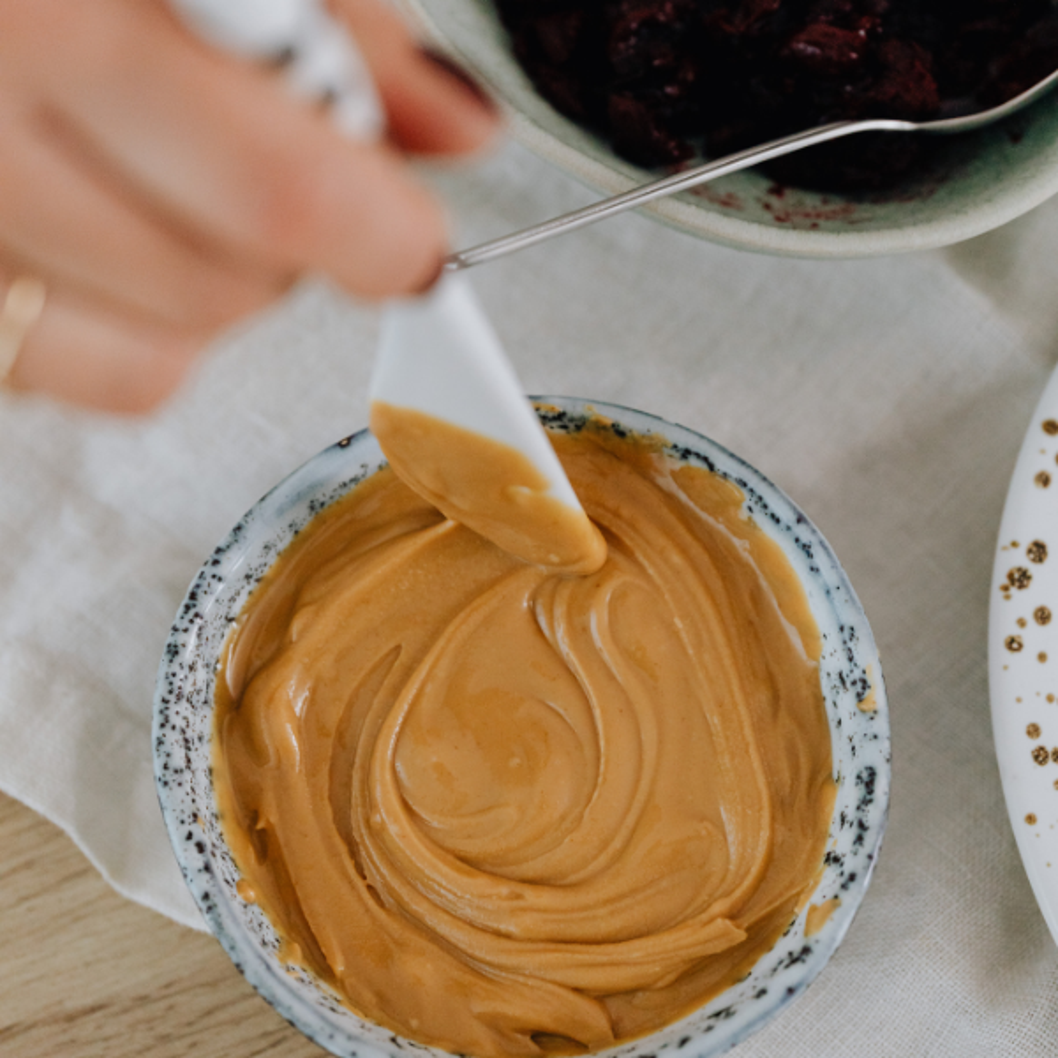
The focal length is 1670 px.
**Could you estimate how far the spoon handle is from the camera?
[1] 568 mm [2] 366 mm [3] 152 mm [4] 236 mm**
[4]

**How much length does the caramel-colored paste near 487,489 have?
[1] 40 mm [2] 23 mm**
[1]

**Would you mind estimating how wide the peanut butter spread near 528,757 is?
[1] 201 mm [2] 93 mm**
[2]

